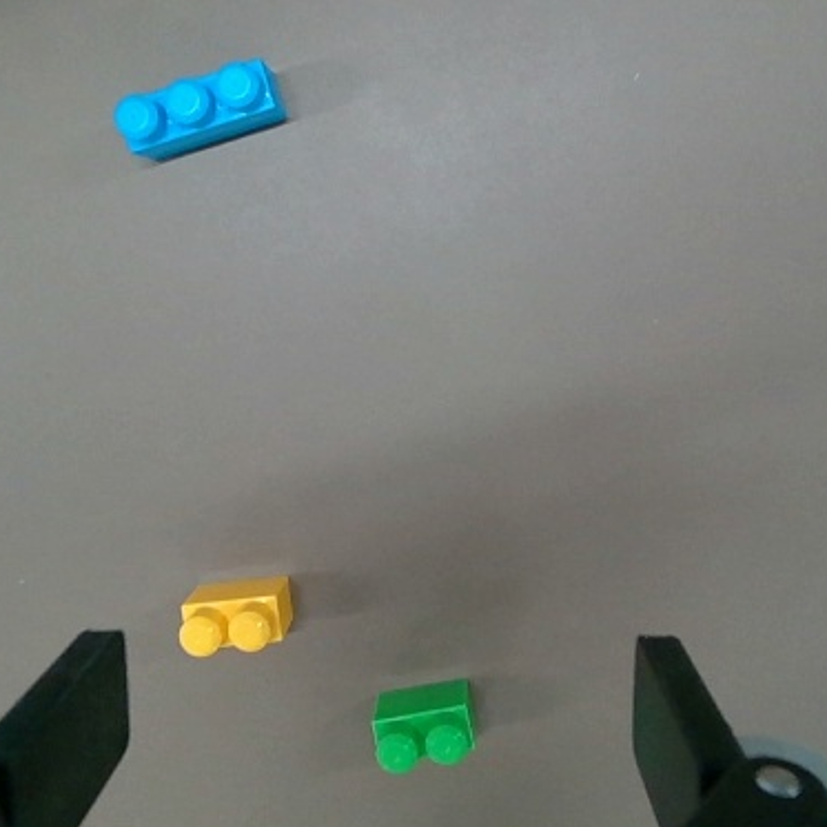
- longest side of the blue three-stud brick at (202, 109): 9.6 cm
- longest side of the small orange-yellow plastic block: 6.8 cm
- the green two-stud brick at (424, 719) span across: 6.5 cm
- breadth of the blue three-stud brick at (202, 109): 4.2 cm
